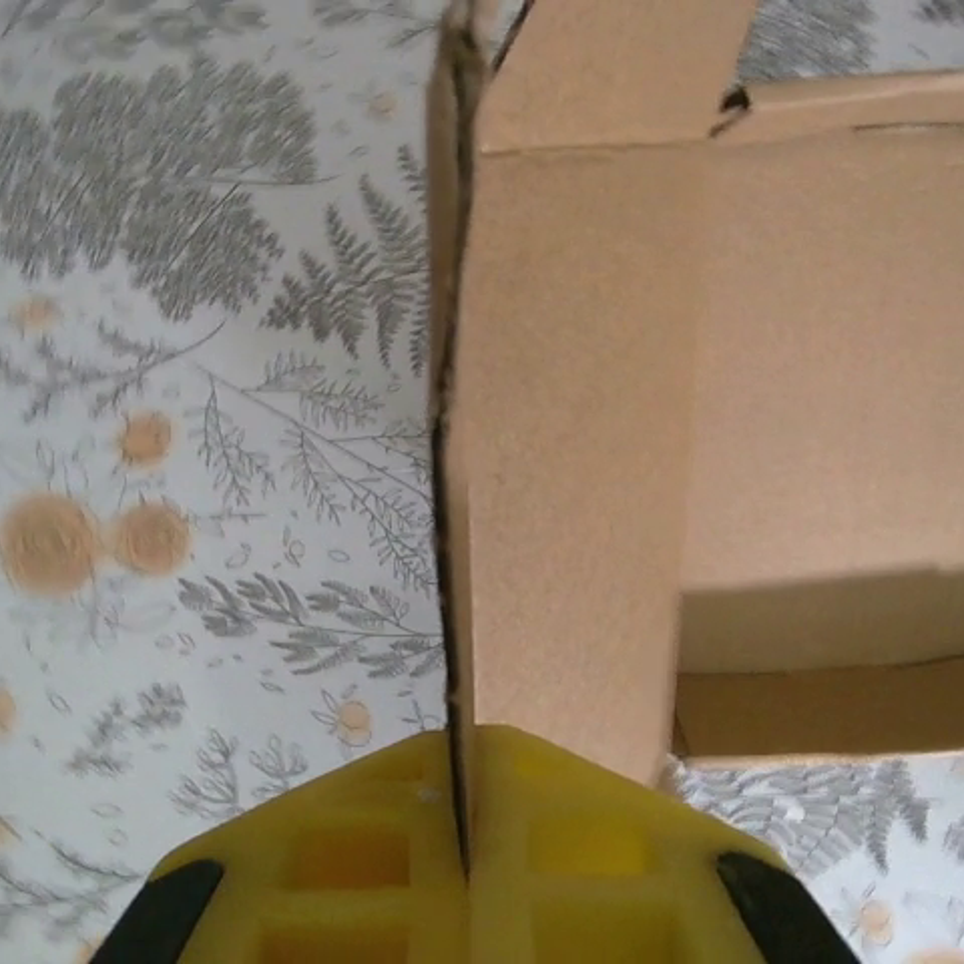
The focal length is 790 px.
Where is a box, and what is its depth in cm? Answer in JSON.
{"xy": [774, 416], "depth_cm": 25.5}
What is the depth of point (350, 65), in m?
0.311
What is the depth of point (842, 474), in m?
0.265
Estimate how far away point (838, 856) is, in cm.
29.8
